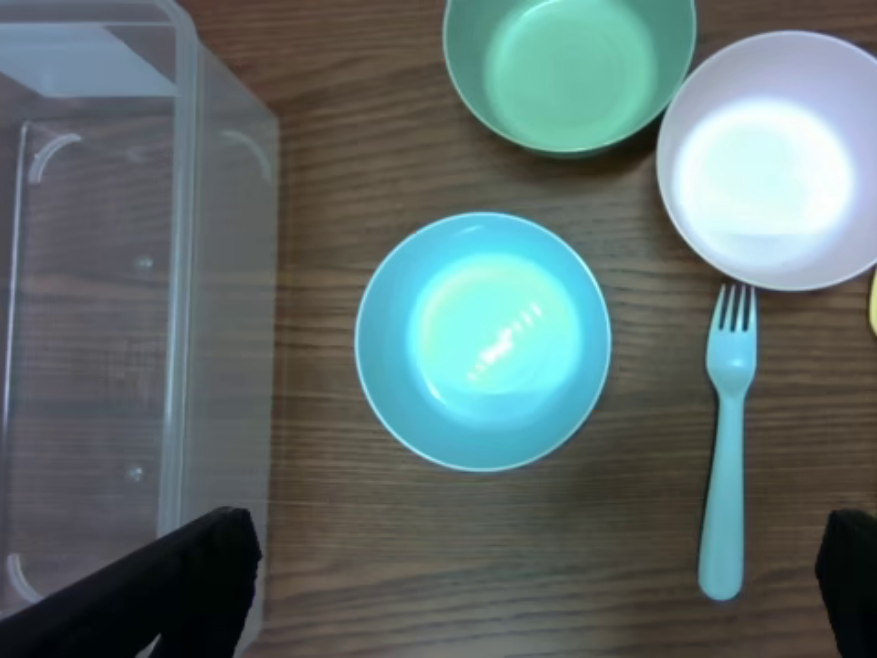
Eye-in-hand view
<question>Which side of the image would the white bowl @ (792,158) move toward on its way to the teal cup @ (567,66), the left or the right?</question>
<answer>Left.</answer>
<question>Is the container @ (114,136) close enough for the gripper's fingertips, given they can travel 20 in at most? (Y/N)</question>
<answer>Y.</answer>
